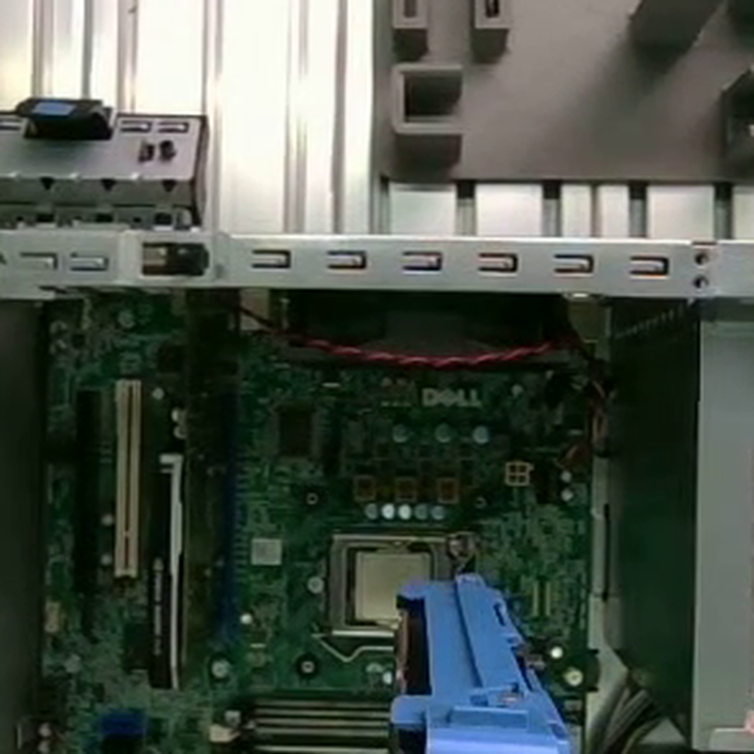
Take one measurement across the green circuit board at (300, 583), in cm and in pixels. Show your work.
Actual size ~ 24.1 cm
Edges: (47, 579), (589, 589)
Size in pixels = sqrt((589 - 47)**2 + (589 - 579)**2) = 542 px
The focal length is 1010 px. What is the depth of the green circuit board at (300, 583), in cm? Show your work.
Depth = focal length * actual size / size in pixels = 1010 * 24.1 / 542 = 44.9 cm
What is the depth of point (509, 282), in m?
0.293
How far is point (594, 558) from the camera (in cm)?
45.6
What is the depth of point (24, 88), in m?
0.466
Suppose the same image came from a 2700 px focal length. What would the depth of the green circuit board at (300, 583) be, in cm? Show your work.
Depth = focal length * actual size / size in pixels = 2700 * 24.1 / 542 = 120.1 cm
